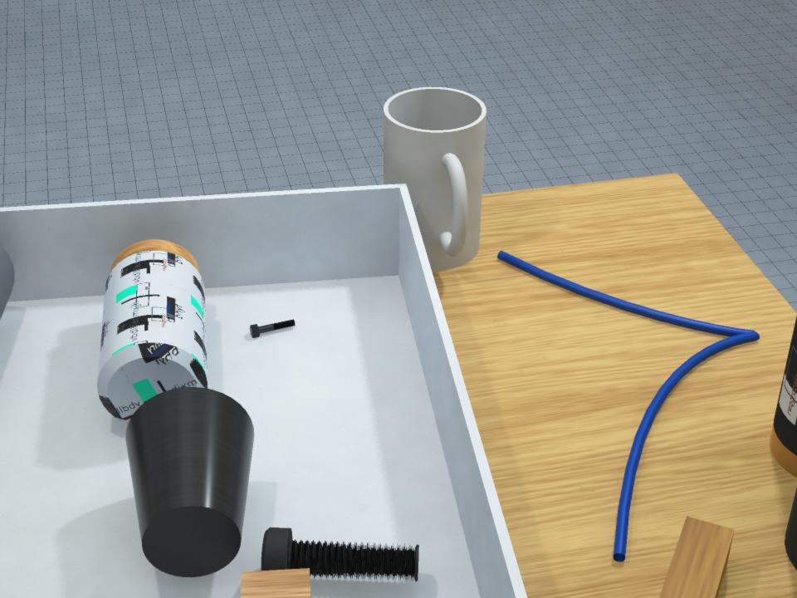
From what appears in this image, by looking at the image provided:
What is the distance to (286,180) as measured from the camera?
2.362 metres

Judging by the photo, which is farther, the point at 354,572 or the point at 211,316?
the point at 211,316

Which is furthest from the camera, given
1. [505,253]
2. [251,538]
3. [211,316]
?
[505,253]

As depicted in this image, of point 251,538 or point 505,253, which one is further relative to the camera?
point 505,253

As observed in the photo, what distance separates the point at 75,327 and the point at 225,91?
6.041 feet

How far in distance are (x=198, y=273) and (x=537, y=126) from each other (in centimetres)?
176.9

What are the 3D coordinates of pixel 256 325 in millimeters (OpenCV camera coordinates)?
(-95, 17, 875)

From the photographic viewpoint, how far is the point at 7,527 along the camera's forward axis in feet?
2.381

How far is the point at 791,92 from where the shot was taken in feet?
8.824

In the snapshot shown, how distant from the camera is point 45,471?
30.09 inches

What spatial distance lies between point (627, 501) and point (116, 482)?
29.3cm

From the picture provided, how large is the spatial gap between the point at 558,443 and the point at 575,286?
165 millimetres

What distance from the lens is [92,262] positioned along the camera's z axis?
0.900m

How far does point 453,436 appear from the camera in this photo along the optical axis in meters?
0.738

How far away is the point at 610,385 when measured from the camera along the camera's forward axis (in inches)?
33.13

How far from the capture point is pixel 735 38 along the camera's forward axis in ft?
9.575

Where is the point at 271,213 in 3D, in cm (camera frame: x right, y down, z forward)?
(-8.7, -5.8, 89.8)
